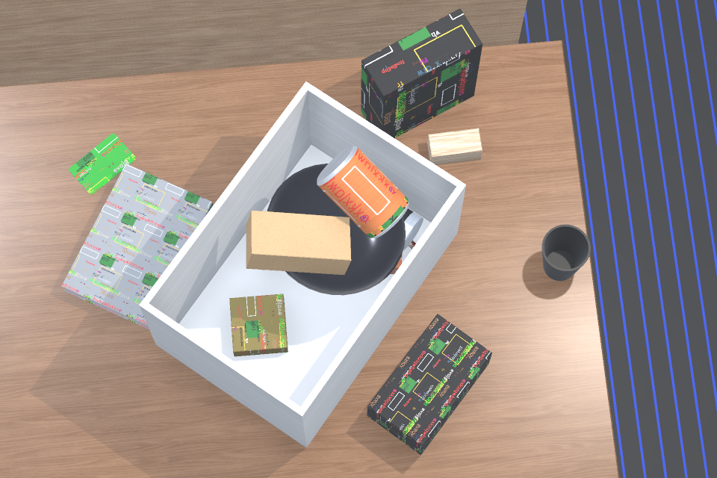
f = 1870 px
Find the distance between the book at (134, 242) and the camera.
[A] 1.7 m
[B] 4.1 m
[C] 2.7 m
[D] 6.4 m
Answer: [C]
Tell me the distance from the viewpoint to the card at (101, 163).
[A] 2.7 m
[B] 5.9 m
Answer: [A]
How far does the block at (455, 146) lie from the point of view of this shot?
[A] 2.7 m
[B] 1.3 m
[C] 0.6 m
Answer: [A]
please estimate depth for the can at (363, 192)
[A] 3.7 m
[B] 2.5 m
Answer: [B]
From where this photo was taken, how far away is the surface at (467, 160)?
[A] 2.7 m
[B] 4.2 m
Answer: [A]
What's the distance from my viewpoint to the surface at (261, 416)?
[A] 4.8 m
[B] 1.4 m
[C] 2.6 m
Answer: [C]
